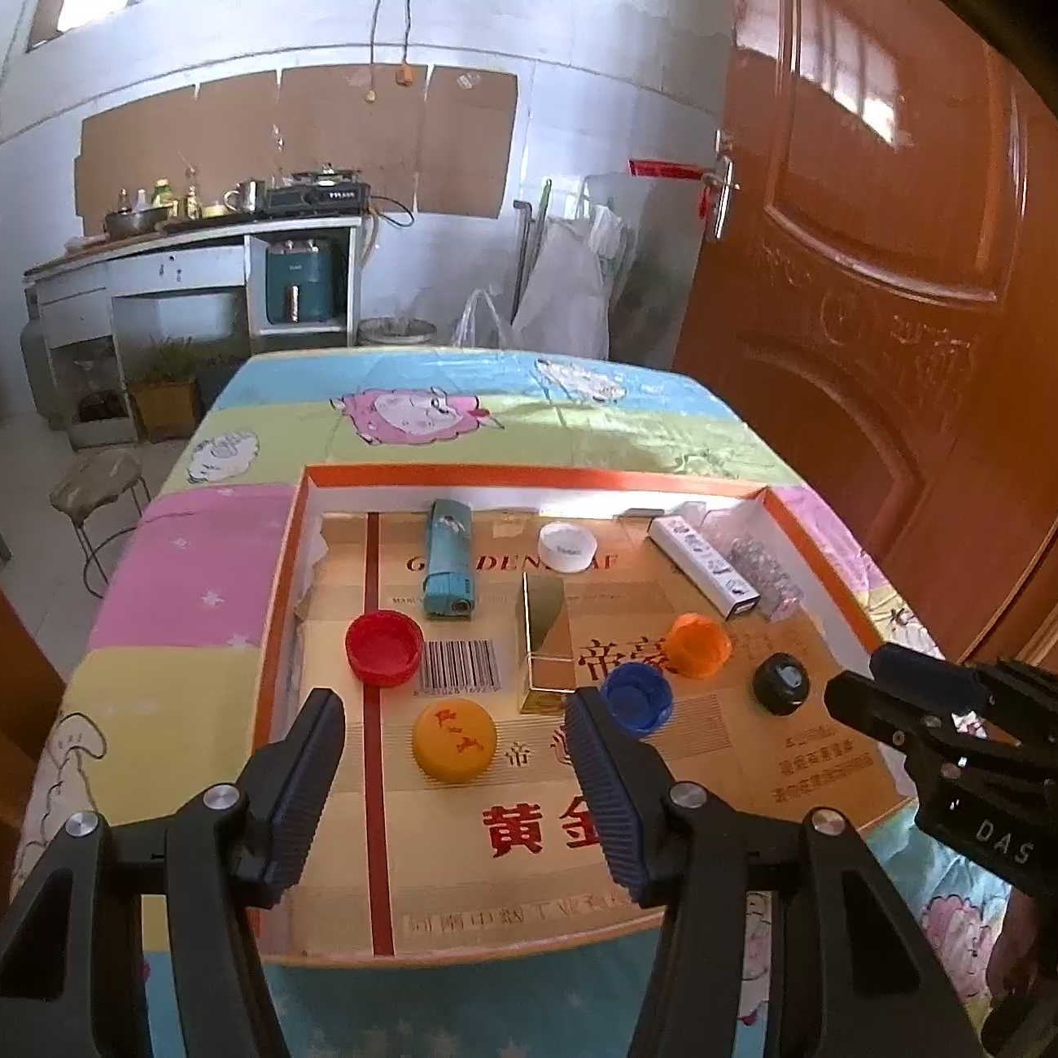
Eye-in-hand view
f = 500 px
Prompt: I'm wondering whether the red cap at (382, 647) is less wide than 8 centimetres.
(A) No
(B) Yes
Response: (B) Yes

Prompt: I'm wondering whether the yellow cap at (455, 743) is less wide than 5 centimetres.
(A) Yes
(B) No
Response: (A) Yes

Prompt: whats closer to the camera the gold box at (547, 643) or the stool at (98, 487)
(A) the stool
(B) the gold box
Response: (B) the gold box

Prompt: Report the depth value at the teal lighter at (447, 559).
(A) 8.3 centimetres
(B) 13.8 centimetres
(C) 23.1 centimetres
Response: (C) 23.1 centimetres

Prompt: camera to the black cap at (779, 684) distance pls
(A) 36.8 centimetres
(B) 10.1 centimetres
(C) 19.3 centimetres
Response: (C) 19.3 centimetres

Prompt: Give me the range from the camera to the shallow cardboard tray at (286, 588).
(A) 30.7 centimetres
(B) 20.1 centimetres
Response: (B) 20.1 centimetres

